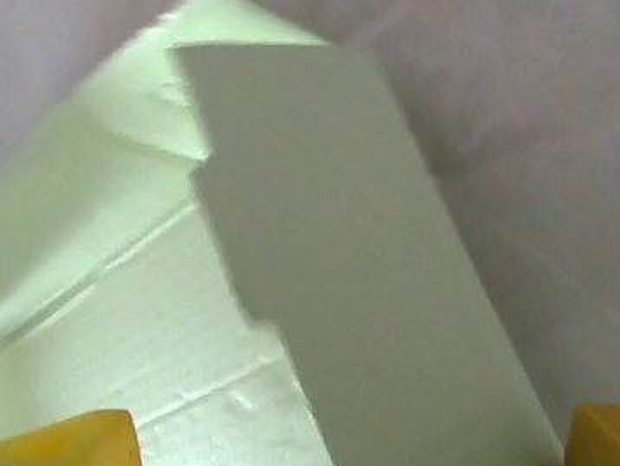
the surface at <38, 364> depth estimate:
19.7 cm
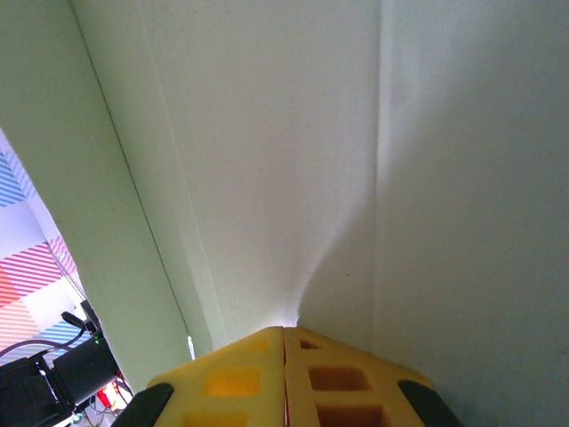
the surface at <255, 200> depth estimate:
8.2 cm
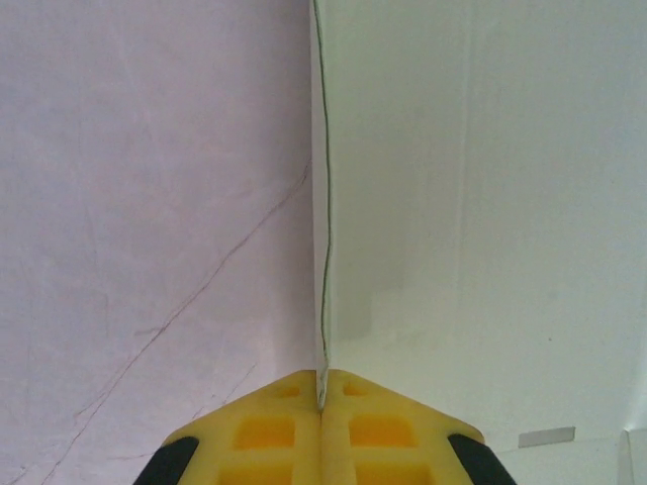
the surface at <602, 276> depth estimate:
12.0 cm
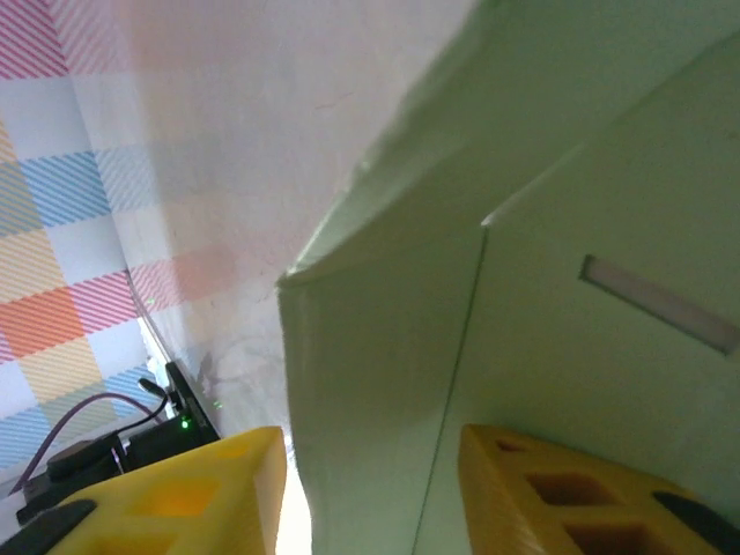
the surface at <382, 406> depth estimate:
9.2 cm
